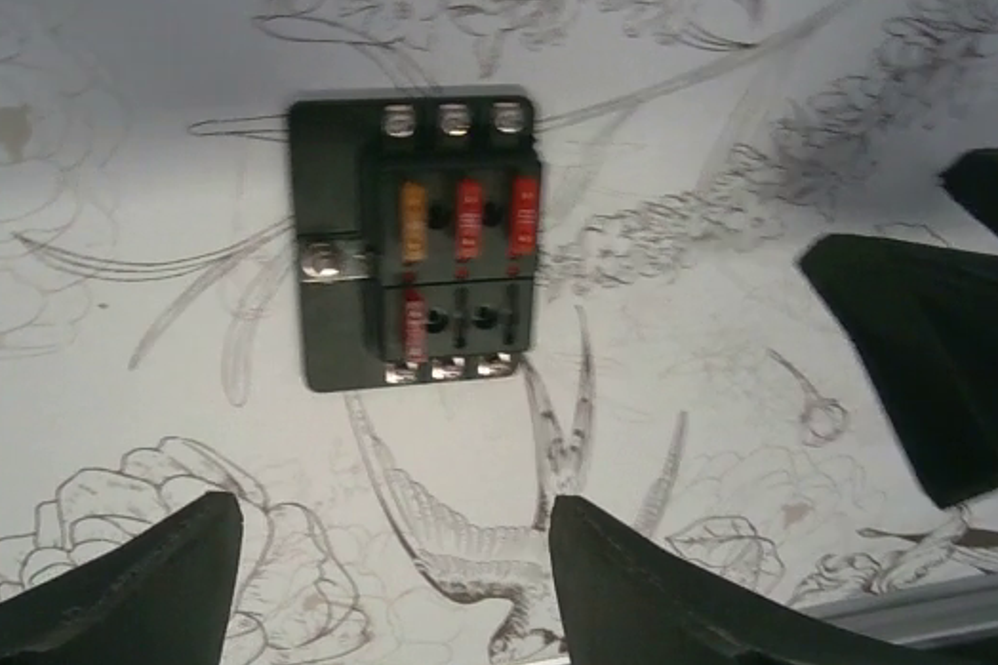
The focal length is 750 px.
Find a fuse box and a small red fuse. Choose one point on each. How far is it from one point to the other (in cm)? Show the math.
Fuse box: at (418, 191), depth ≈ 18.9 cm
Small red fuse: at (522, 216), depth ≈ 19.7 cm
Offset in the image plane ≈ 2.8 cm
Depth offset = 19.7 - 18.9 = 0.8 cm
Straight-line distance = sqrt(offset in the image plane^2 + depth offset^2) = sqrt(2.8^2 + 0.8^2) = 2.9 cm
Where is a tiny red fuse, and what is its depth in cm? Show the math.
Pixel: (412, 305)
Edge pixels: (414, 290), (414, 362)
Apparent size = 362 - 290 = 72 px
Real size ≈ 2.0 cm
Depth = focal length * real size / apparent size = 750 * 2.0 / 72 = 20.8 cm
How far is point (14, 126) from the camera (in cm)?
19.2
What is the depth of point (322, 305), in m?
0.23
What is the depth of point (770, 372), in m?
0.27
